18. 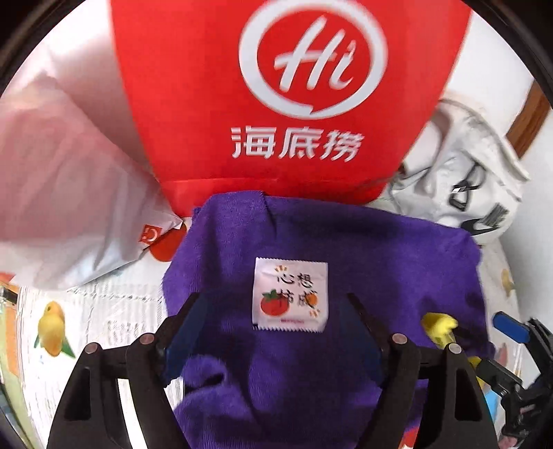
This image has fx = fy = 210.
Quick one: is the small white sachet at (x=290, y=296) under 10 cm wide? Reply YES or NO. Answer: YES.
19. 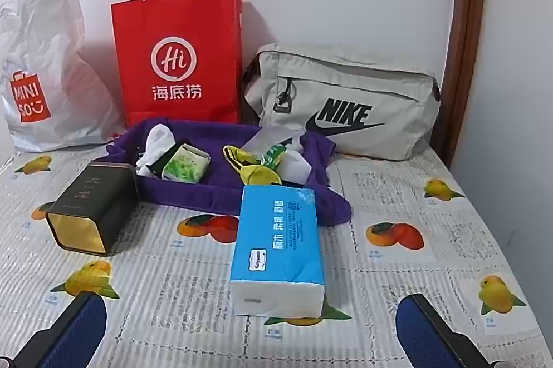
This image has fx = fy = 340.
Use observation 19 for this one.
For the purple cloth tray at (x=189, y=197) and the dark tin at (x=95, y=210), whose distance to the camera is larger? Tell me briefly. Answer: It's the purple cloth tray.
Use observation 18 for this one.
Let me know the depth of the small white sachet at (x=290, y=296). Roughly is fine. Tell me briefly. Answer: It's about 17 cm away.
